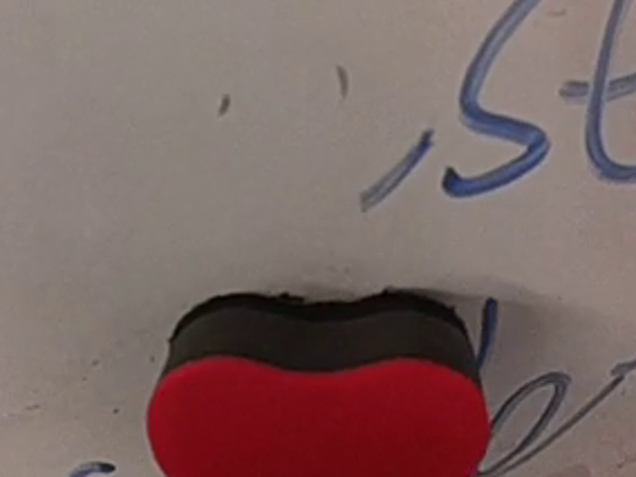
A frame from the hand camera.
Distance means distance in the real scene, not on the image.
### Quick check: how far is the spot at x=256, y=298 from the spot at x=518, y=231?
The actual distance between the spot at x=256, y=298 and the spot at x=518, y=231 is close to 33 mm.

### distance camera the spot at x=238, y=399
From the look of it, the spot at x=238, y=399 is 82 mm from the camera.

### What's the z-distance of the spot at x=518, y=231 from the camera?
From the look of it, the spot at x=518, y=231 is 93 mm from the camera.

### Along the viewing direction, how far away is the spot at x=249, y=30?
The spot at x=249, y=30 is at a depth of 74 mm.

